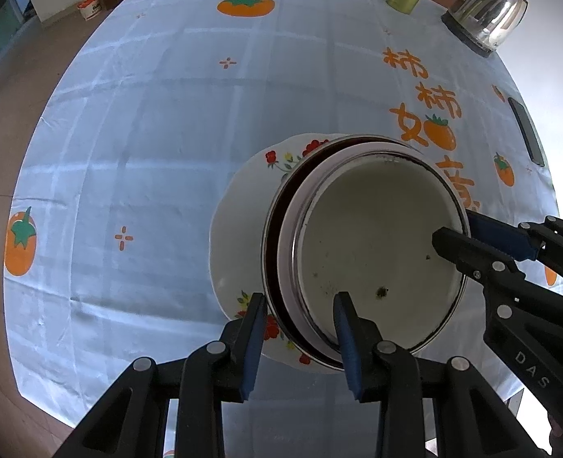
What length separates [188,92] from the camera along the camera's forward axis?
230 millimetres

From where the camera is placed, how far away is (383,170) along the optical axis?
5.04 inches

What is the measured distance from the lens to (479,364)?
0.208 m

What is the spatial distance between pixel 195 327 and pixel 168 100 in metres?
0.229

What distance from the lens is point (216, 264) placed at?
159 mm

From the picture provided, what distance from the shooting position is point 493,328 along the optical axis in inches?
2.56

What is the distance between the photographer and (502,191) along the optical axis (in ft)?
0.858

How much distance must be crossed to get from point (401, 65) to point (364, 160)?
0.969ft

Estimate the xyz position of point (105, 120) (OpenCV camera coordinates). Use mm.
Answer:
(-203, -124, 215)

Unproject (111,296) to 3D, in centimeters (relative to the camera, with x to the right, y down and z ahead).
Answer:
(-15.7, 5.9, 18.4)

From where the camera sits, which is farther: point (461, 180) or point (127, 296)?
point (461, 180)

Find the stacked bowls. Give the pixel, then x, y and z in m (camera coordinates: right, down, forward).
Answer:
[377,247], at (0.063, 0.012, 0.155)

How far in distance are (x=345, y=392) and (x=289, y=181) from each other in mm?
196

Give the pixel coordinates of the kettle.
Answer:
(488, 11)

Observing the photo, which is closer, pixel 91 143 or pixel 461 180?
pixel 91 143

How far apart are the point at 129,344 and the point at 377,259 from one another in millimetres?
219

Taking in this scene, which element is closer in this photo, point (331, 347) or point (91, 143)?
point (331, 347)

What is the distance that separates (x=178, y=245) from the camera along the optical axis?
201mm

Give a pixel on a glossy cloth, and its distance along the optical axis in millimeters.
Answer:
(173, 150), 216 millimeters

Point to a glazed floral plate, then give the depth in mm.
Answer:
[239, 231], 170 mm

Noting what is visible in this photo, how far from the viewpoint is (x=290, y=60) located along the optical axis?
0.832 feet
